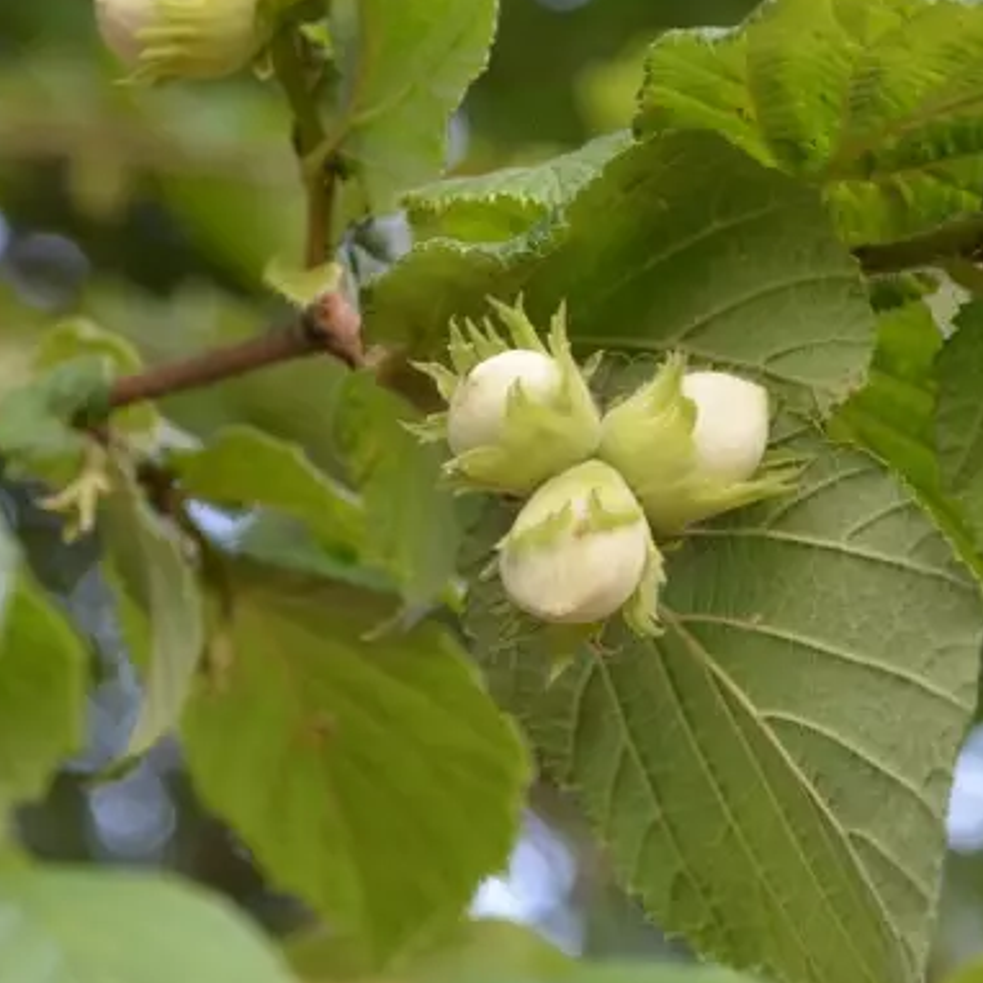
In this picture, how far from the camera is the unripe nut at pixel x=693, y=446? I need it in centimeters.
Its depth is about 37.9 cm.
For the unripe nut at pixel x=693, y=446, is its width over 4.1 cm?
no
